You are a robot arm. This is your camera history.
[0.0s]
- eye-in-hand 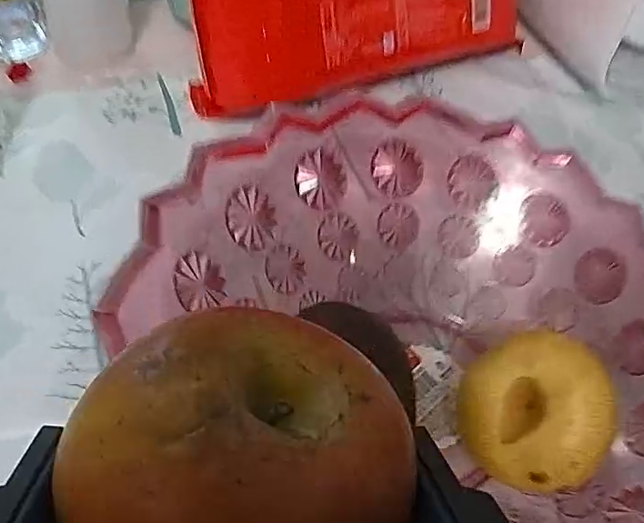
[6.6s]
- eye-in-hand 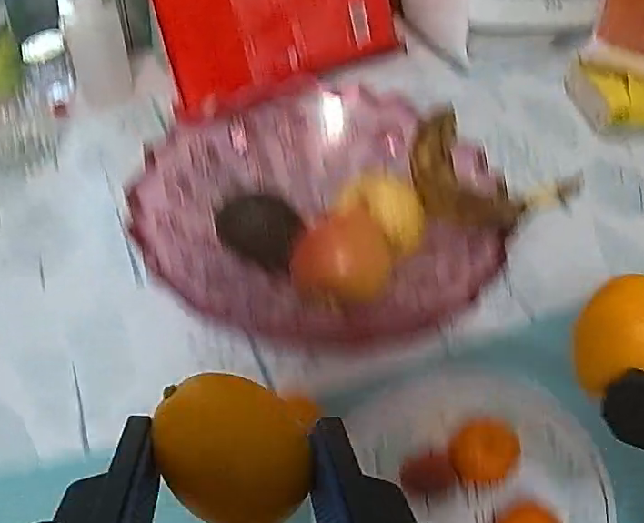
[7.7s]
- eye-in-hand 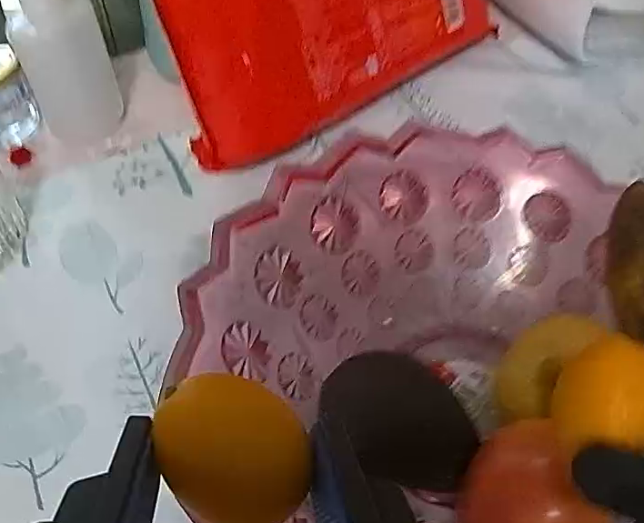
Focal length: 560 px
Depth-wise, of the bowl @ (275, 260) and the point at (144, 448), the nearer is the point at (144, 448).
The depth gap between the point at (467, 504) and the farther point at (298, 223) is 0.078 m.
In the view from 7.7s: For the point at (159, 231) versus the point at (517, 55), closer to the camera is the point at (159, 231).
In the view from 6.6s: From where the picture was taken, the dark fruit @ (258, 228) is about 0.387 m away.
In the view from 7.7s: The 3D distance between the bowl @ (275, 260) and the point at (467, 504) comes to 0.143 m.
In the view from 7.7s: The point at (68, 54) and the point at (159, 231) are 0.141 m apart.
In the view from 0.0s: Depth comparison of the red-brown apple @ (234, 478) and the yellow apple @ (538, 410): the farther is the yellow apple.
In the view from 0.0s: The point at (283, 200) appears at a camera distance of 0.264 m.
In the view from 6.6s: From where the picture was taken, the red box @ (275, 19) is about 0.531 m away.
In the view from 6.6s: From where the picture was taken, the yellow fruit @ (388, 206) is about 0.384 m away.
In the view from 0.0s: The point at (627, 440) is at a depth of 0.226 m.
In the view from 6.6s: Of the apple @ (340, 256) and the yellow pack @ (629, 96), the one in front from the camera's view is the apple.
